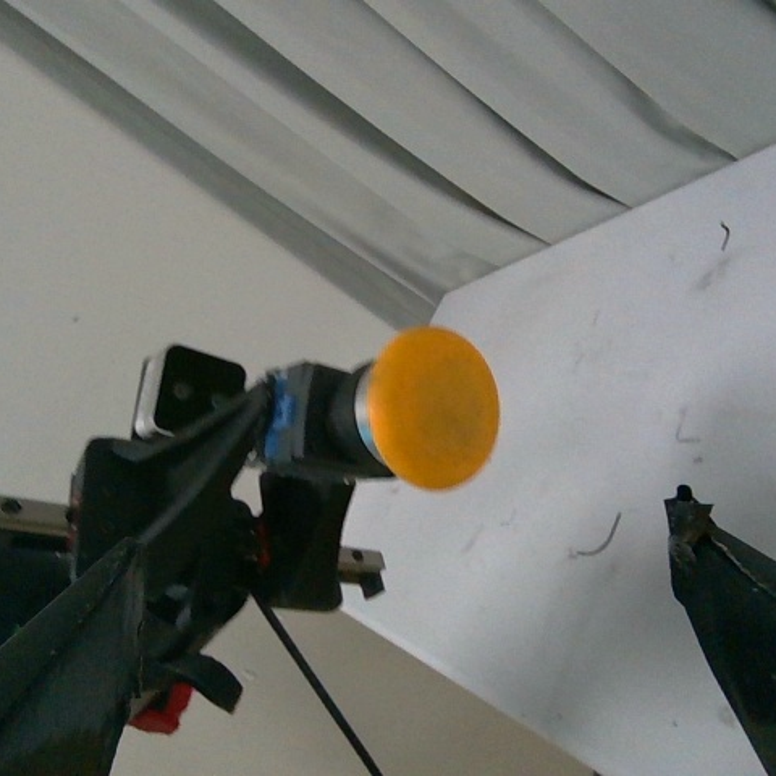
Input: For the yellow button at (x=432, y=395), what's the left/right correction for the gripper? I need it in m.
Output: I'd say 0.014 m to the right.
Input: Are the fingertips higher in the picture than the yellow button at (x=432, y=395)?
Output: No.
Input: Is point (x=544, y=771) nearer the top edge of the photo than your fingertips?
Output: No.
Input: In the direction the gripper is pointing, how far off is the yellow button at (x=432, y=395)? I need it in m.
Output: 0.049 m in the pointing direction.
